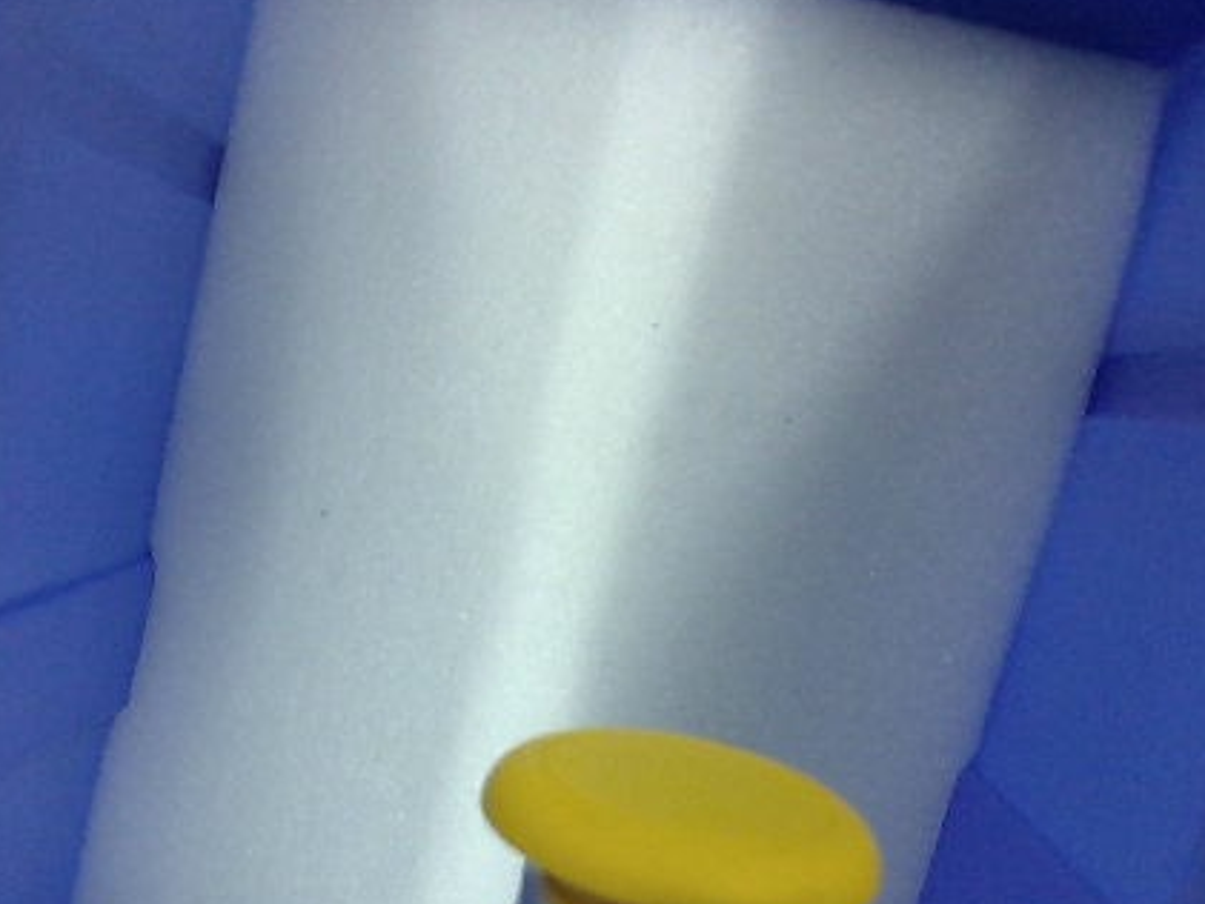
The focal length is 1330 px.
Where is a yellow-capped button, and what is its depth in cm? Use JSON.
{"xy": [694, 848], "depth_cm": 13.3}
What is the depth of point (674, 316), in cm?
26.0
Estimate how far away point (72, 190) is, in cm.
20.1
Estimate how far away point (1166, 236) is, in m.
0.238
